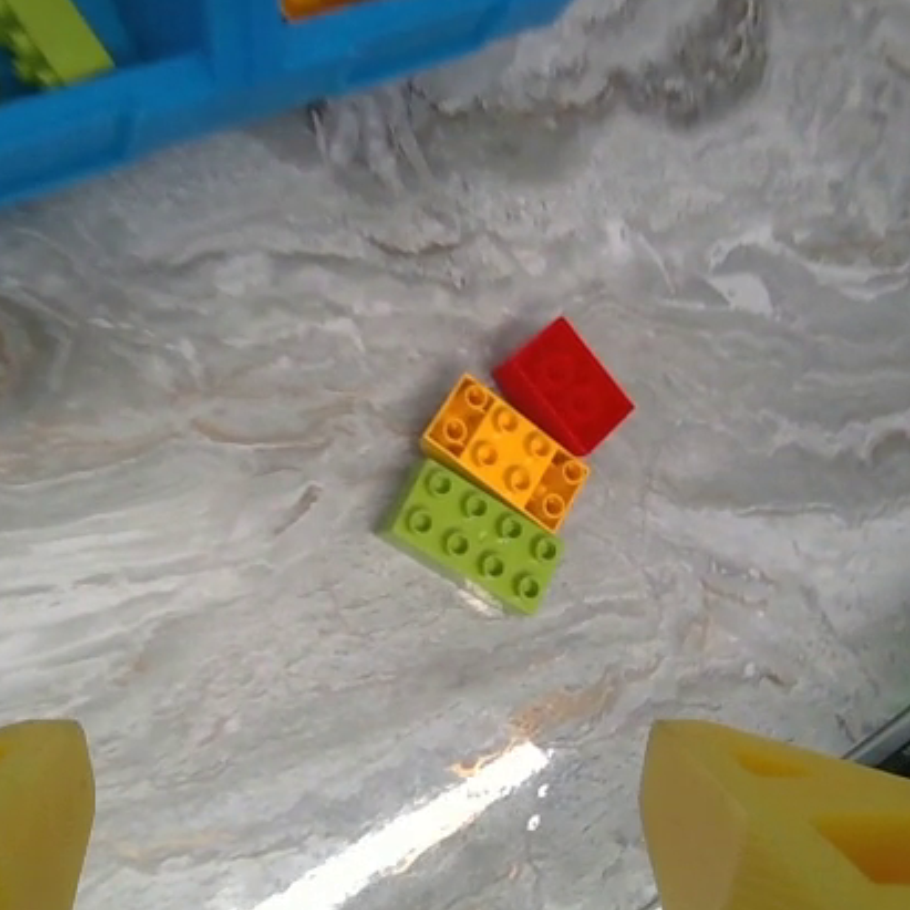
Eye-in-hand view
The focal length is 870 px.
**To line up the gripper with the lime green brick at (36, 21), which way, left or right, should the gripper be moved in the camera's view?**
left

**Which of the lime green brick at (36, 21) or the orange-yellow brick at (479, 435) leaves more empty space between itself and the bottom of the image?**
the lime green brick

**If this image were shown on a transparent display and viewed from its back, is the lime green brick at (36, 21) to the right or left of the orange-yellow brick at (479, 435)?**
right

